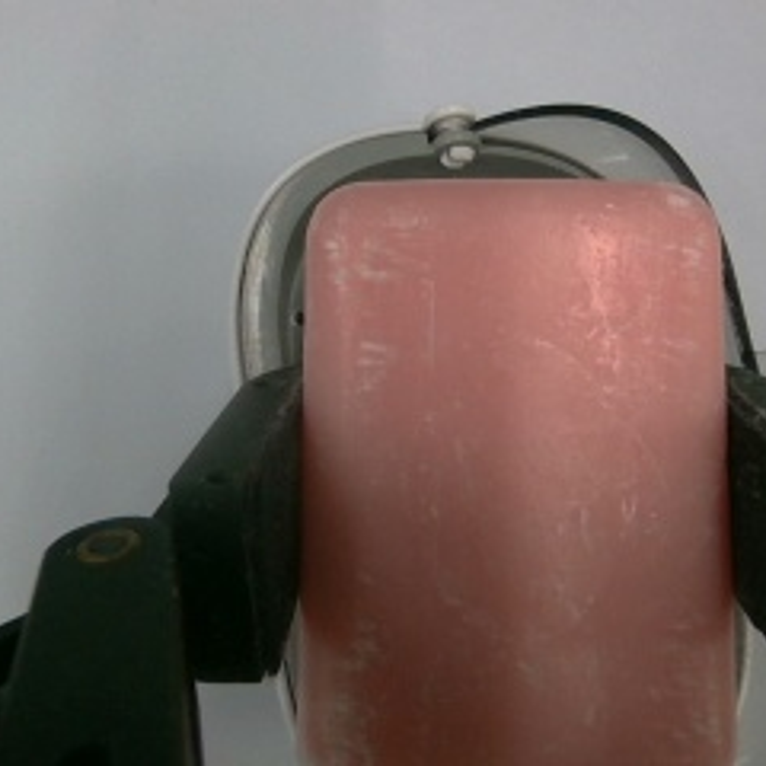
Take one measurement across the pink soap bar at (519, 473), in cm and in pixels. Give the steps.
Actual span ≈ 5.1 cm
Edge pixels: (304, 473), (722, 473)
Apparent span = 722 − 304 = 418 px
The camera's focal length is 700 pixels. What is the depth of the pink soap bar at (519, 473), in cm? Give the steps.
Depth = focal length × actual span / apparent span = 700 × 5.1 / 418 = 8.5 cm
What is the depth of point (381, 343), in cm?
8.3
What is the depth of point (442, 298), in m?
0.083
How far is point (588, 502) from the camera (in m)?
0.081
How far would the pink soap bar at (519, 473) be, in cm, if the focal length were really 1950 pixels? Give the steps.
Depth = focal length × actual span / apparent span = 1950 × 5.1 / 418 = 23.8 cm
